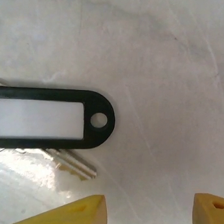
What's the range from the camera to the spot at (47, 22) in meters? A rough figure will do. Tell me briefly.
Measured from the camera, the spot at (47, 22) is 0.09 meters away.
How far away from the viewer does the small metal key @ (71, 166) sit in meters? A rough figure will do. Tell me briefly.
In this image, the depth of the small metal key @ (71, 166) is roughly 0.10 meters.
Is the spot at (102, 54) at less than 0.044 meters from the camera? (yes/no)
no
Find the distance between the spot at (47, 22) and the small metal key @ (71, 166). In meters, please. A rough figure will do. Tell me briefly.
The estimated distance from the small metal key @ (71, 166) to the spot at (47, 22) is 0.05 meters.
